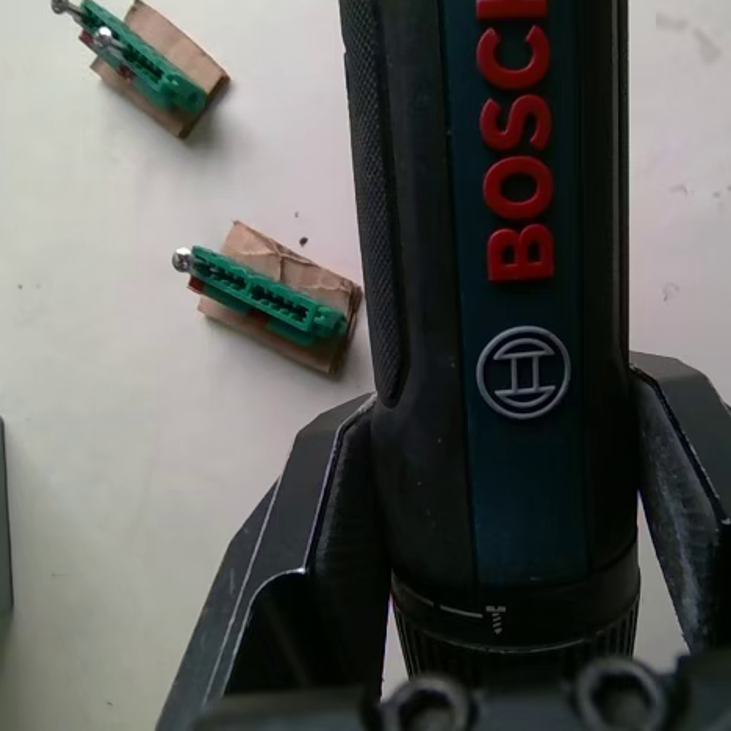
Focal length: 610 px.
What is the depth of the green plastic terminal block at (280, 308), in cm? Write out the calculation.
Physical size ≈ 4.4 cm
Edges: (192, 266), (337, 336)
Size in the image = √((337 - 192)² + (336 - 266)²) = 161 px
Distance from the camera = focal length · physical size / size in the image = 610 · 4.4 / 161 = 16.7 cm
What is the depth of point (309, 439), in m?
0.08
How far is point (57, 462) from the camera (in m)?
0.19
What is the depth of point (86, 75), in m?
0.19
